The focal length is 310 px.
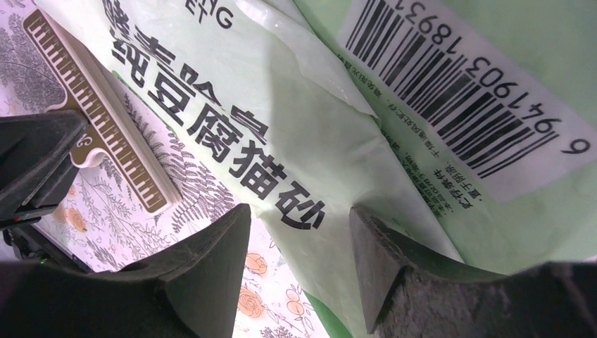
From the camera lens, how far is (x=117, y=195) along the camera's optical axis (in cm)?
25.4

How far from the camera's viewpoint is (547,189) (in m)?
0.110

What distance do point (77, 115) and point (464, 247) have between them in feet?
0.764

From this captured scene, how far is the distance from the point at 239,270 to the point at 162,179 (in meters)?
0.112

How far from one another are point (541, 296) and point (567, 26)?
101mm

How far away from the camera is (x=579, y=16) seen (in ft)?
0.302

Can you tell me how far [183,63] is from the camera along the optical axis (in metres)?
0.151

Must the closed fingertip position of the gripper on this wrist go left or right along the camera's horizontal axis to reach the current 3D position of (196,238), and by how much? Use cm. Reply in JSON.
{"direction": "left", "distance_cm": 3.3}

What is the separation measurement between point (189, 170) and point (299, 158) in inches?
3.71

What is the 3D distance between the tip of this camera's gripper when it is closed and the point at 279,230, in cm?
1.9

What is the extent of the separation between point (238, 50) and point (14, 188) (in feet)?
0.539

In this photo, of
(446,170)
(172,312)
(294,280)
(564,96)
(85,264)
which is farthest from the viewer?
(85,264)

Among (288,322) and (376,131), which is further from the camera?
(288,322)

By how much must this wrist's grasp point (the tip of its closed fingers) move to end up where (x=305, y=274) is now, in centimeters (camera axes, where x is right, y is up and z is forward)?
(0.3, -3.6, 1.1)

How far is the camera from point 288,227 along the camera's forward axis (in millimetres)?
158

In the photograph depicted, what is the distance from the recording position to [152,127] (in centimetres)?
20.3

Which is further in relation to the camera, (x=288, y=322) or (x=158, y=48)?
(x=288, y=322)

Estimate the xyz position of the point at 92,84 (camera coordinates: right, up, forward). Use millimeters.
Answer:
(-133, 56, 192)

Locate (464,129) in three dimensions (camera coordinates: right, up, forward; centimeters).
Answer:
(6.3, 1.6, 11.6)

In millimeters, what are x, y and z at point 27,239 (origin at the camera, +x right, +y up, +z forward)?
(-327, -79, 359)

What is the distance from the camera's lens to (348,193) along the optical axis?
0.137 meters

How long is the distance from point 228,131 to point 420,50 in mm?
96

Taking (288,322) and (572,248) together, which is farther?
(288,322)

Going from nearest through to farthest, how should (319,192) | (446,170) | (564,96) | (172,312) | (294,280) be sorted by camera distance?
(172,312) < (564,96) < (446,170) < (319,192) < (294,280)

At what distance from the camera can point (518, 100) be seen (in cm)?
10.6

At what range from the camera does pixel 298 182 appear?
14.8 centimetres

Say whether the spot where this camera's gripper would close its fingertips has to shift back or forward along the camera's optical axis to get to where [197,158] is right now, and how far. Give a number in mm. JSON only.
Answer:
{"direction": "forward", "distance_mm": 43}
